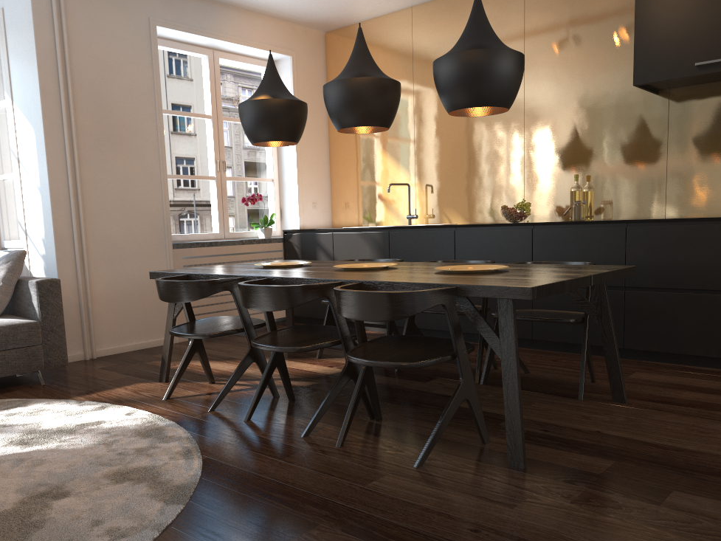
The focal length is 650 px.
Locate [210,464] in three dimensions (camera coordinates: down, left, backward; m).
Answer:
(0.77, 0.59, -2.53)

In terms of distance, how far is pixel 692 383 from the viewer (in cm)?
353

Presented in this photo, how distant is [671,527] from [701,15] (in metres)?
3.27

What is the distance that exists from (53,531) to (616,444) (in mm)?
2097

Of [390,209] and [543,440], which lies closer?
[543,440]

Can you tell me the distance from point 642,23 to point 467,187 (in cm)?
187

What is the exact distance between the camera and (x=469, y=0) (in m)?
5.52

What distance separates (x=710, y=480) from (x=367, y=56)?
8.16 ft

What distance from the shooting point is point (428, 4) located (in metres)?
5.78

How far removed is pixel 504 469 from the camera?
2.39m

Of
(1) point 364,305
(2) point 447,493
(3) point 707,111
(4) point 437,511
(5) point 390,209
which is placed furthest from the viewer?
(5) point 390,209

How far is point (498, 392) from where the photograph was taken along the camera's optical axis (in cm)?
348

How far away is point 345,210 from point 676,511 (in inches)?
193

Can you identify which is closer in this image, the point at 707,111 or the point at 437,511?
the point at 437,511

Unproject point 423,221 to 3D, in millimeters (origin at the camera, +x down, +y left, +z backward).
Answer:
(-439, -575, -5972)

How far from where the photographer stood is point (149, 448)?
272cm

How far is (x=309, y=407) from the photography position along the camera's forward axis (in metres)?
3.30

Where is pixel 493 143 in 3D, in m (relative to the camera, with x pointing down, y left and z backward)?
(-1.04, -1.09, -5.46)

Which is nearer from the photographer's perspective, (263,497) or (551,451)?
(263,497)

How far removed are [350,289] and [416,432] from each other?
702 mm

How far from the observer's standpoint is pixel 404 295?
2397mm

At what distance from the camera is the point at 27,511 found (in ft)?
6.97

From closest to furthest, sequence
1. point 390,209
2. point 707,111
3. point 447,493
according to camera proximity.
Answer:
point 447,493, point 707,111, point 390,209
